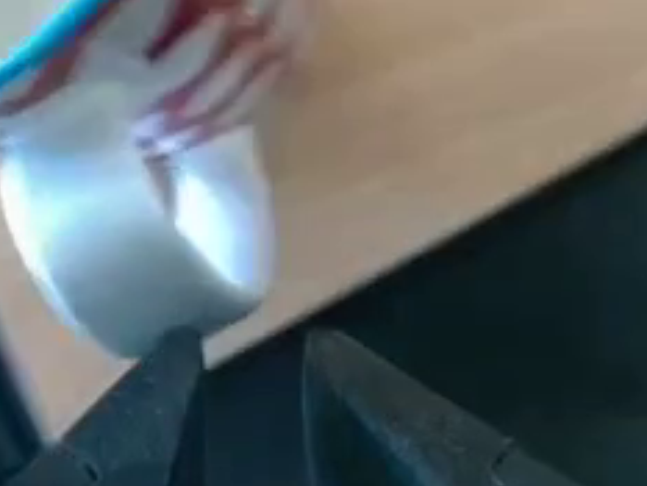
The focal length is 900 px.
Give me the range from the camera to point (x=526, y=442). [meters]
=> In this image, the depth of point (x=526, y=442) is roughly 0.228 m.
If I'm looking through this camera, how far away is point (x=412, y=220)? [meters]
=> From the lens, point (x=412, y=220) is about 0.190 m away.
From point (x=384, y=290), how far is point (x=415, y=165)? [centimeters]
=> The distance separating point (x=384, y=290) and point (x=415, y=165) is roughly 5.2 cm.
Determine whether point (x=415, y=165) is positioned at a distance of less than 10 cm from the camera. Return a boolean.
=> False
